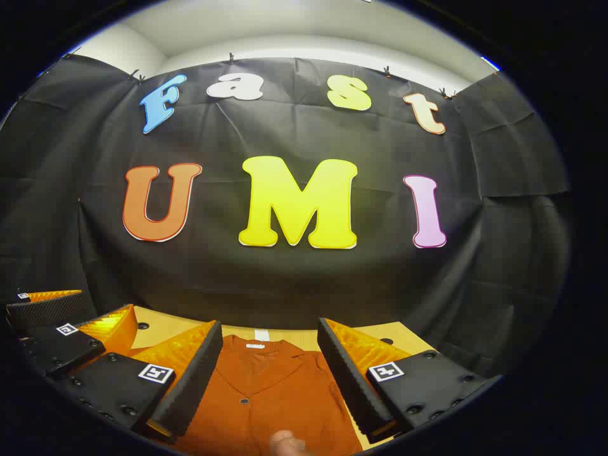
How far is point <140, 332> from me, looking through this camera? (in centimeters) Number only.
40.5
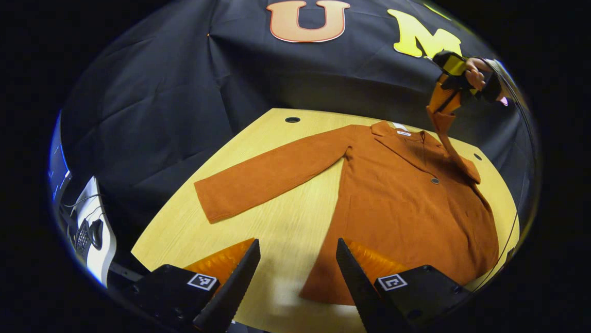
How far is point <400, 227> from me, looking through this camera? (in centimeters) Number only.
20.6
